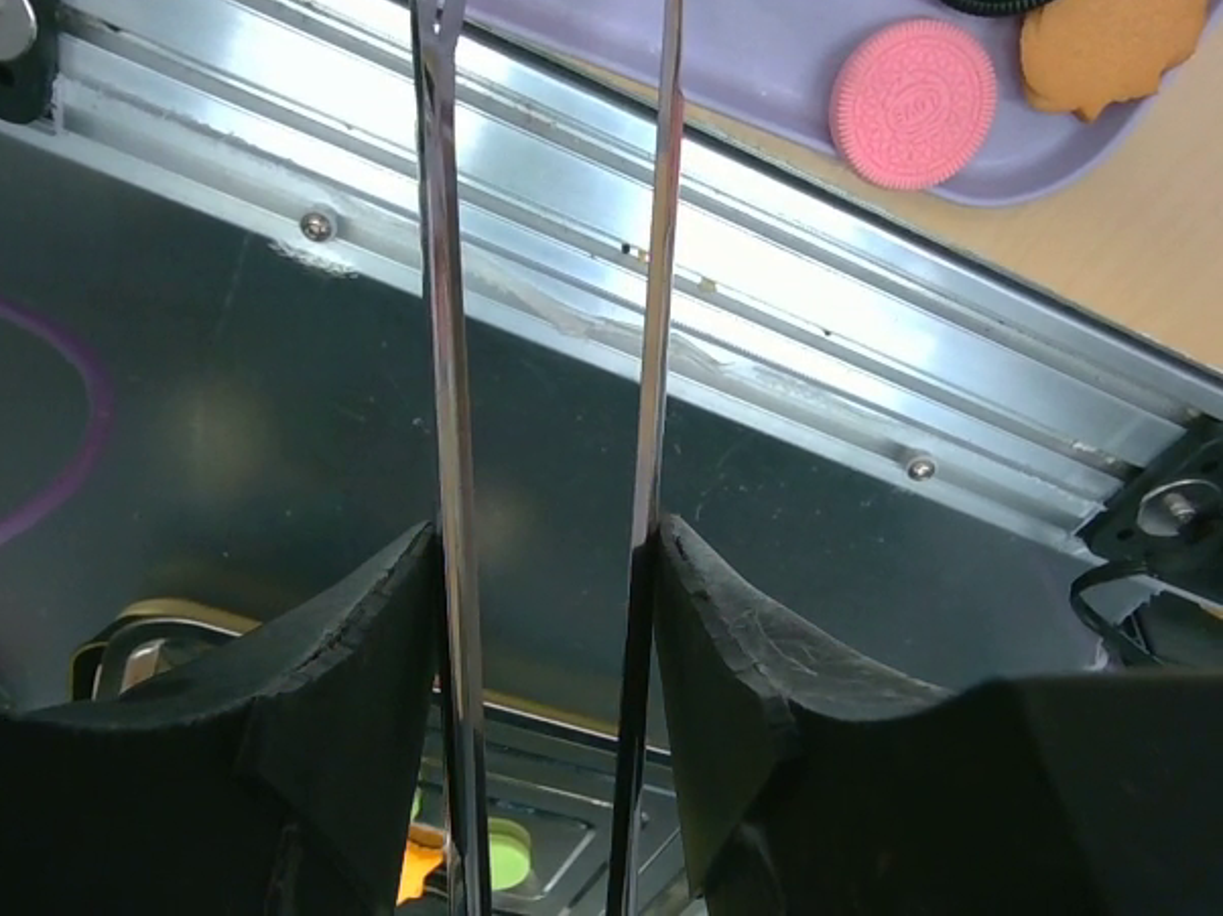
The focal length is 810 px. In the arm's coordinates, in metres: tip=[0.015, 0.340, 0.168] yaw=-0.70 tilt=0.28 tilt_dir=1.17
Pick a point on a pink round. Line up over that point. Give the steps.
Pink round: at (913, 100)
Where the gripper would land: (596, 242)
Error right in the image ≈ 0.087 m
Error up in the image ≈ 0.050 m
Image right, in the arm's axes = (cos(yaw), sin(yaw)) = (cos(-0.70), sin(-0.70)) = (0.765, -0.644)
Image up, in the arm's axes = (-sin(yaw), cos(yaw)) = (0.644, 0.765)
Move = error right · image right + error up · image up = 0.087 · (0.765, -0.644) + 0.050 · (0.644, 0.765) = (0.099, -0.018) m
New position = tip + move = (0.015, 0.340) + (0.099, -0.018) = (0.114, 0.322) m
Length of the move = √(0.099² + (-0.018)²) = 0.101 m
Lined up before moving (within 0.02 m)? 0.101 ≥ 0.02, so no
